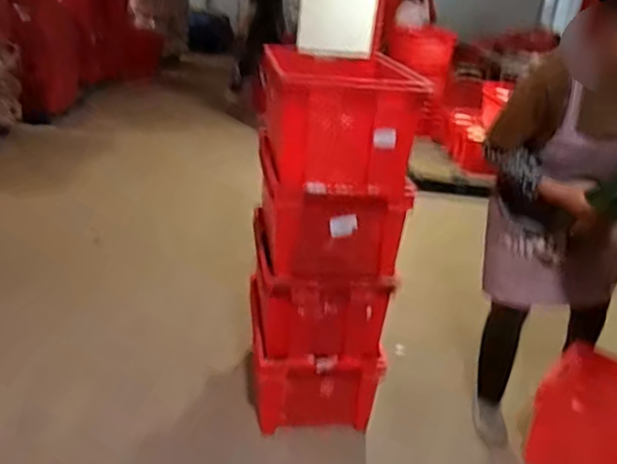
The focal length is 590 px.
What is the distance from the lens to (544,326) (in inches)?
84.83

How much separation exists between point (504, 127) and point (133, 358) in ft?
5.71

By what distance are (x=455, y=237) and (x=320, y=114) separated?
1.36m

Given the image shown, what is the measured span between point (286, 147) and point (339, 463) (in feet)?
3.44

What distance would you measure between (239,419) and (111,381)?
0.59m

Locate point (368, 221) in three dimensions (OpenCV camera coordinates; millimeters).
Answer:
(181, -32, 1789)

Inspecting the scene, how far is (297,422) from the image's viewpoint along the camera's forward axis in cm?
209.7

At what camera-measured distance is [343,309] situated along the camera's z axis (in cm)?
191.5

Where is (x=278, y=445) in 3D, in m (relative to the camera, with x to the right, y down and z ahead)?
(-0.105, 0.749, 2.091)

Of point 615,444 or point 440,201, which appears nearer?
point 615,444

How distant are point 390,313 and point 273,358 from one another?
1064mm

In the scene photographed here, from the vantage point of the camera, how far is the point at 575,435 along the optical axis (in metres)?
2.23

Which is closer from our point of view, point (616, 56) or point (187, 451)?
point (616, 56)

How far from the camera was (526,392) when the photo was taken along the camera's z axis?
2.17 m

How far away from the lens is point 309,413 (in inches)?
81.66

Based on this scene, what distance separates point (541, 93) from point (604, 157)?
0.27m

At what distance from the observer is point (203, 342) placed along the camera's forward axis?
105.79 inches

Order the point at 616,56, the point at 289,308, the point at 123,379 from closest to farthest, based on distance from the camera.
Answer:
the point at 616,56, the point at 289,308, the point at 123,379

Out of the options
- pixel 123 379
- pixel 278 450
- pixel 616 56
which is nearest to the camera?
pixel 616 56

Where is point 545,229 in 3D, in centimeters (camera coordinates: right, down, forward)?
(80.1, -0.8, 201.2)

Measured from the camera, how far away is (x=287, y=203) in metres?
1.72

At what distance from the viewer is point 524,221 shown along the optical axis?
2.02 metres
